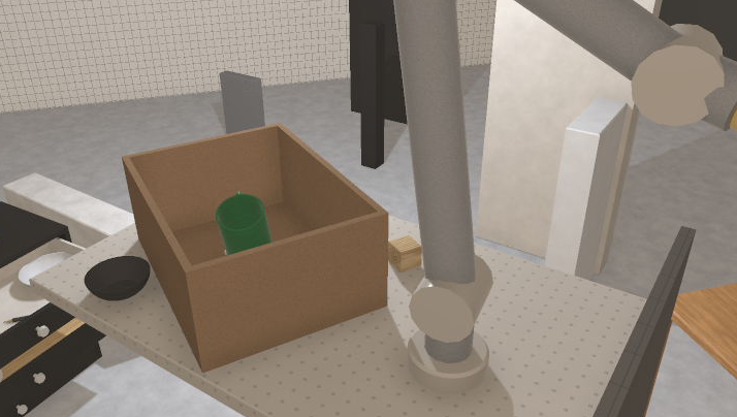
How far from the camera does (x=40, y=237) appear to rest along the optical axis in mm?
1852

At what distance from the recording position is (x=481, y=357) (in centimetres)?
87.3

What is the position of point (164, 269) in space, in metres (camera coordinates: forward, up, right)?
(0.979, -0.094, -0.311)

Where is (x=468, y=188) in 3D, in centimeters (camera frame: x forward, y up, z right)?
(76.5, 2.4, 11.7)

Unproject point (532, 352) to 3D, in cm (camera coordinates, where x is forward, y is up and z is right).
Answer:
(93.3, -20.5, 23.3)

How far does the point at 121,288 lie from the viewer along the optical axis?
1057 mm

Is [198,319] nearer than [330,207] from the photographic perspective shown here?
Yes

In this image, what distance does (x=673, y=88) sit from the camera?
0.658 metres

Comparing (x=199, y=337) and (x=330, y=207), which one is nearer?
(x=199, y=337)

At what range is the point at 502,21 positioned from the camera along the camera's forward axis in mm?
2334

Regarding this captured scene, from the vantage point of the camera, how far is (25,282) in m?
1.790

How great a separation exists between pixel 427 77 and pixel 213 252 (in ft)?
2.021

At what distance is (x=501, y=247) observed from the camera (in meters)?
2.739

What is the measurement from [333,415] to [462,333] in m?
0.196

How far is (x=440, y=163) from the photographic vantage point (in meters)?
0.731

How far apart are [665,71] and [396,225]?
0.653m

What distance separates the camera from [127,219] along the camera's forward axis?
2.157 m

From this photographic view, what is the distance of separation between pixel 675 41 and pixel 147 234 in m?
0.818

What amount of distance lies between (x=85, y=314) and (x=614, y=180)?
6.271 feet

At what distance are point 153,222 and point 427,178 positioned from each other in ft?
1.474
